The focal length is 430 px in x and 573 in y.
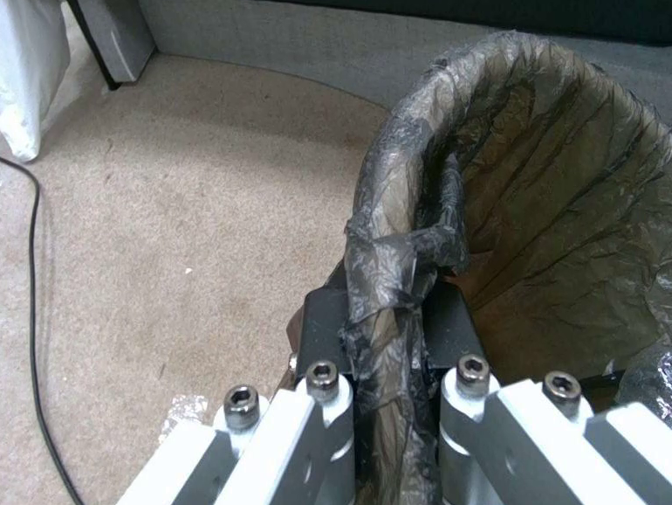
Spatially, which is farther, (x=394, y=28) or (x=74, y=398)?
(x=394, y=28)

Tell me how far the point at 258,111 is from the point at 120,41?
0.284m

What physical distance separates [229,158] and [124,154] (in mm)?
203

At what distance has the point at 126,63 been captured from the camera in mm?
823

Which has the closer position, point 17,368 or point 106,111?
point 17,368

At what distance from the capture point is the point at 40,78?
0.755m

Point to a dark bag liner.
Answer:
(589, 190)

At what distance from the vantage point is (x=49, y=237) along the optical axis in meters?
0.698

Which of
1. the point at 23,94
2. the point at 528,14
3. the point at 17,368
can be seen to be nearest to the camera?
the point at 528,14

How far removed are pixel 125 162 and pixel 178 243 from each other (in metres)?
0.201

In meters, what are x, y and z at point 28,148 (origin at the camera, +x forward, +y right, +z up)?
(0.777, -0.562, 0.142)

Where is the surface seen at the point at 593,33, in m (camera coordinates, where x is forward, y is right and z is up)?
(0.506, 0.315, 0.200)

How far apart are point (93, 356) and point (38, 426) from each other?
8.7 cm

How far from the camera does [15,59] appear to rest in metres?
0.710

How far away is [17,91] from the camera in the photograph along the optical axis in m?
0.732

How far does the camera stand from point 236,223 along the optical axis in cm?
66.9

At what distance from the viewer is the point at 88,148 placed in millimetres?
789

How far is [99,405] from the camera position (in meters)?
0.551
